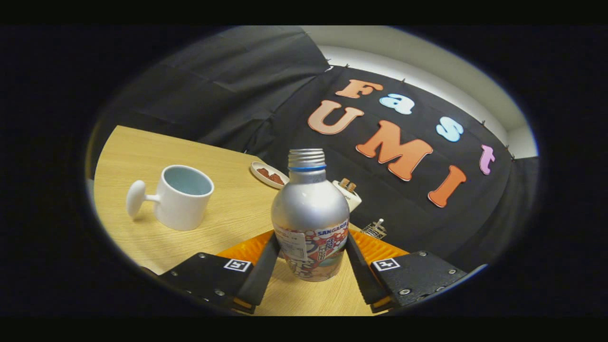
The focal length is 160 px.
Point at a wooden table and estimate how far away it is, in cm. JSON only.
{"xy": [237, 213], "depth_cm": 31.6}
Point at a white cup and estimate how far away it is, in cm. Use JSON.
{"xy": [183, 197], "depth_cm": 13.7}
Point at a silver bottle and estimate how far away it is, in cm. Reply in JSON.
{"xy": [311, 209], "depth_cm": 9.8}
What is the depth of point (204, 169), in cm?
38.4
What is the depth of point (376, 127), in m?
0.74
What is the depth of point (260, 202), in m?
0.42
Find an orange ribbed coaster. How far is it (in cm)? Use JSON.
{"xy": [380, 244], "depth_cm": 10.0}
